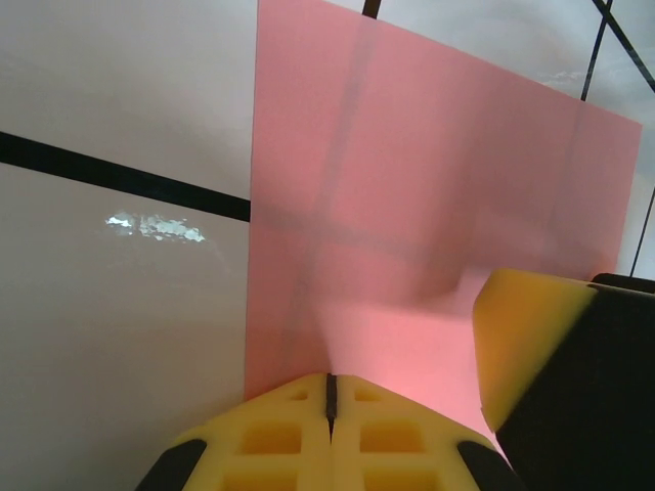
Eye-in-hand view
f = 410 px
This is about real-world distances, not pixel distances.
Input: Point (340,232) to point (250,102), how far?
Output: 33 mm
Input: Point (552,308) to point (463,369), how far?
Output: 56 mm
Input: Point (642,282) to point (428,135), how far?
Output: 125 mm
